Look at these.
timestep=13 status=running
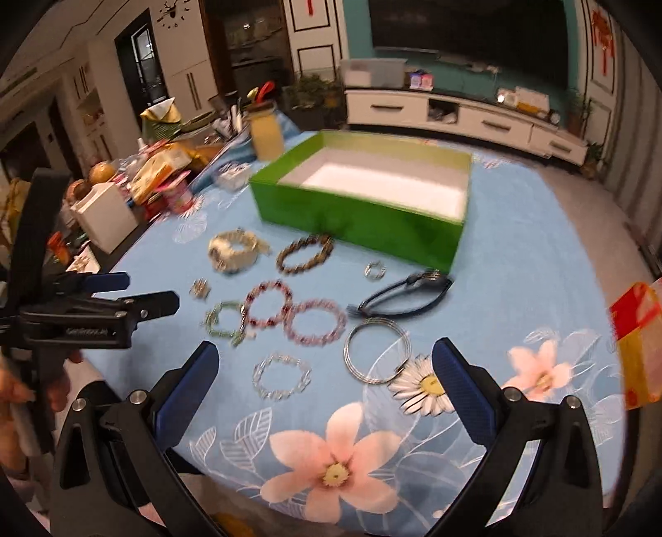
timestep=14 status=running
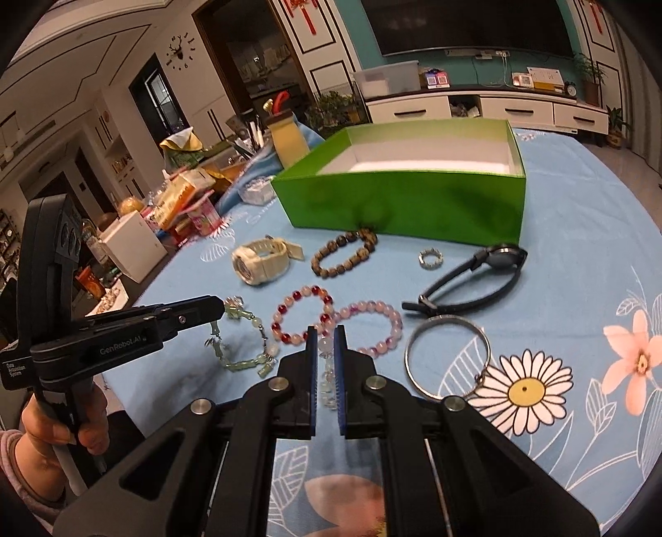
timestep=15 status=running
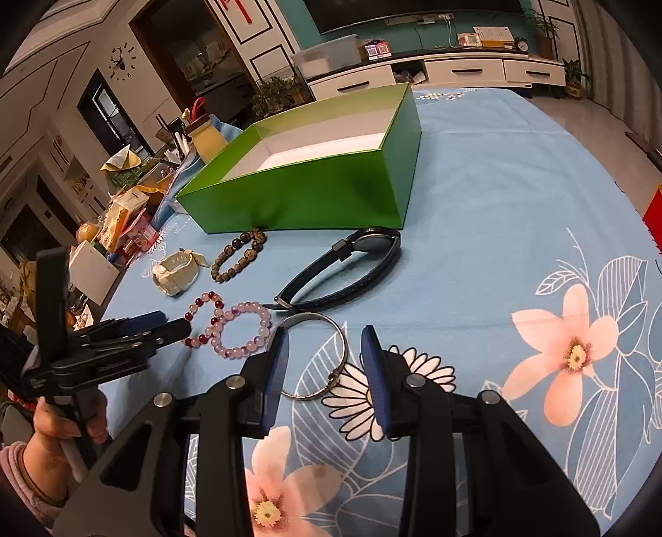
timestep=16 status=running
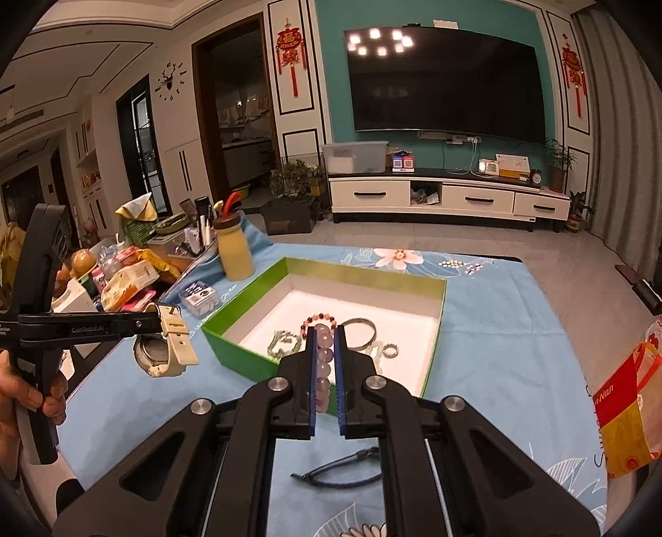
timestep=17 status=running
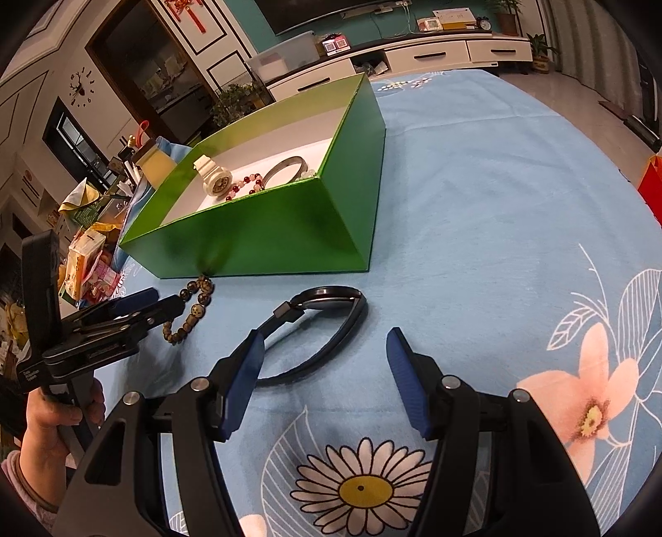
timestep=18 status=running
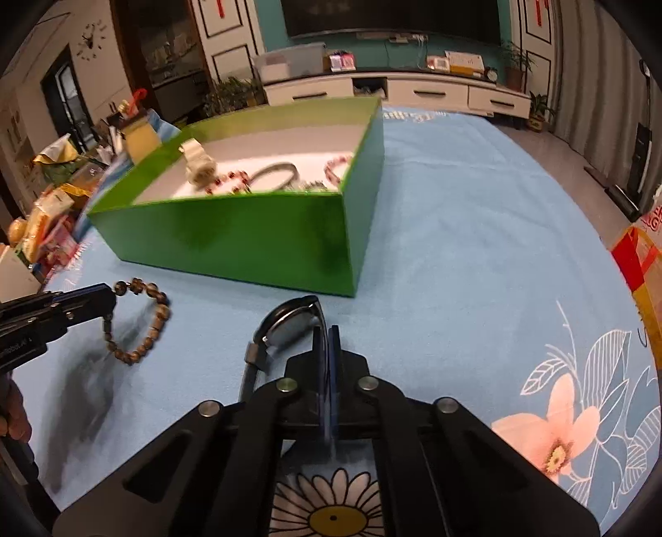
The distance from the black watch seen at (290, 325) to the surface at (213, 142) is 31.7 cm.
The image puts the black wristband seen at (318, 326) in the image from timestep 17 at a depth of 15.3 cm.
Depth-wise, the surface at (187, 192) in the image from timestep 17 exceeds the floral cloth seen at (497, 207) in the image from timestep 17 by 17.7 cm.
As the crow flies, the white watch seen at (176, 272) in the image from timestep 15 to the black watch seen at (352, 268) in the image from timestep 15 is 20.1 cm.
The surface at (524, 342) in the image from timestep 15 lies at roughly 11.2 cm from the camera.
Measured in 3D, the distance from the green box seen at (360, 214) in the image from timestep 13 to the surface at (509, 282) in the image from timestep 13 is 19.9 cm.
